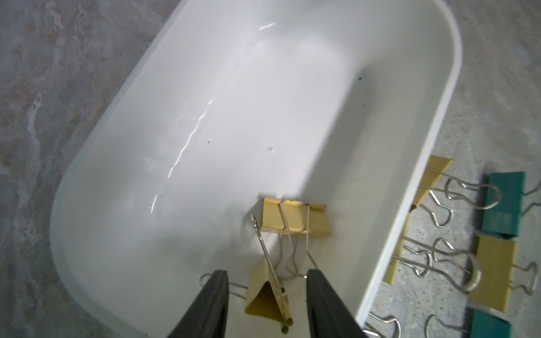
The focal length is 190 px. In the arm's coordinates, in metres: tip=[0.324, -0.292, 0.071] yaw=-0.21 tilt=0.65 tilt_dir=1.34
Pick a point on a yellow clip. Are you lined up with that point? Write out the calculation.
Yellow clip: pixel (273, 224)
Going straight down, the gripper lands at: (266, 254)
Gap right in the image ≈ 0.005 m
Gap up in the image ≈ 0.021 m
Image right, in the arm's axes = (cos(yaw), sin(yaw)) = (cos(-0.21), sin(-0.21)) = (0.978, -0.208)
Image up, in the arm's axes = (-sin(yaw), cos(yaw)) = (0.208, 0.978)
Move = gap right × image right + gap up × image up = 0.005 × (0.978, -0.208) + 0.021 × (0.208, 0.978) = (0.009, 0.019) m
Goal = tip + move = (0.324, -0.292) + (0.009, 0.019) = (0.333, -0.273) m
Distance to move = √(0.009² + 0.019²) = 0.021 m
Lined up (within 0.02 m)? 0.021 ≥ 0.02, so no
